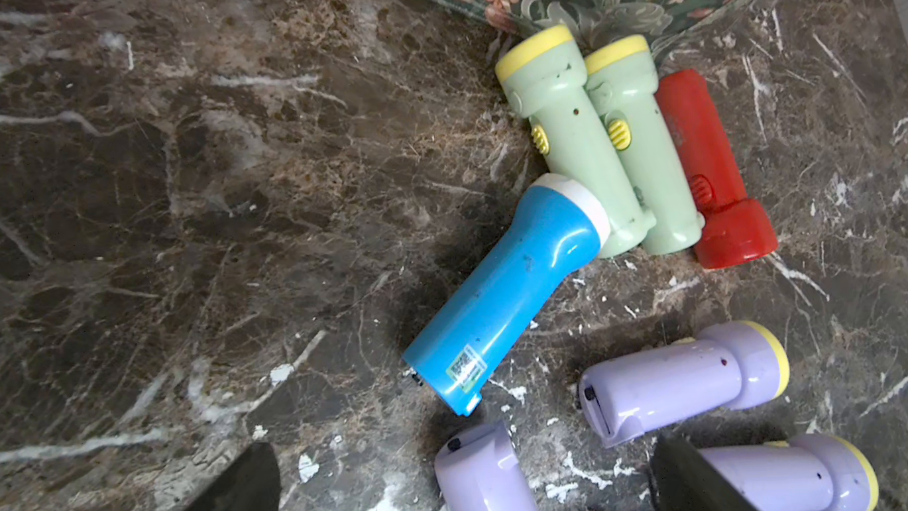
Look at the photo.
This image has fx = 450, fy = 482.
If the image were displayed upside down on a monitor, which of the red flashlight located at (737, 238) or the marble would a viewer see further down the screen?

The marble

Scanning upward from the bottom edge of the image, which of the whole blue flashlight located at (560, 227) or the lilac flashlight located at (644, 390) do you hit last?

The whole blue flashlight

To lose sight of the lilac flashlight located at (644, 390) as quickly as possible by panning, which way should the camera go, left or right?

Left

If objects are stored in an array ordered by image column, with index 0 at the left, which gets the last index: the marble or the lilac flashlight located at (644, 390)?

The lilac flashlight

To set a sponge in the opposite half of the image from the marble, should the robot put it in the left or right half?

Right

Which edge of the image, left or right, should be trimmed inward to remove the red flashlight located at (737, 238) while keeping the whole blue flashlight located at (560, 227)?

Right

